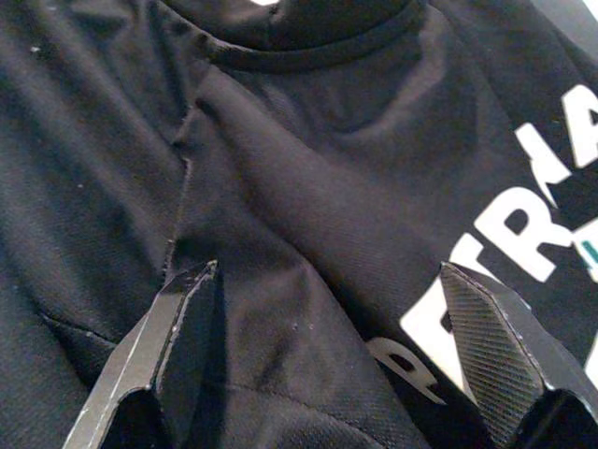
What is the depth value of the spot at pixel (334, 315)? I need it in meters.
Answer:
0.103 m.
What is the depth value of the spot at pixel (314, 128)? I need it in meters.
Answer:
0.137 m.
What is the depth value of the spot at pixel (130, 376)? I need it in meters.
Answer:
0.067 m.
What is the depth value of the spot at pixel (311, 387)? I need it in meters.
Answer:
0.093 m.
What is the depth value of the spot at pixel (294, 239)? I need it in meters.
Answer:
0.115 m.
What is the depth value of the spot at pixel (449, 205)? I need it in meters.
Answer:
0.138 m.
